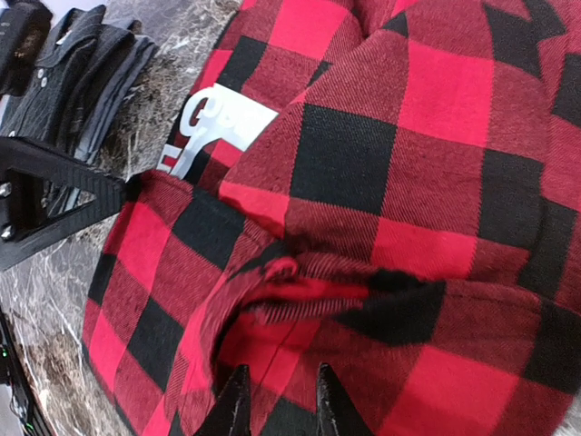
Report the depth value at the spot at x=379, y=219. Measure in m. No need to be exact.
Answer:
0.11 m.
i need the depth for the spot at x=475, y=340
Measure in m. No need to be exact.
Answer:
0.09 m.
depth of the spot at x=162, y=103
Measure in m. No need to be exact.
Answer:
0.22 m.
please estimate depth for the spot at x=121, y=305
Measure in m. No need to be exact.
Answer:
0.17 m.
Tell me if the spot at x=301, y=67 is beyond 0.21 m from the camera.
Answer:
No.
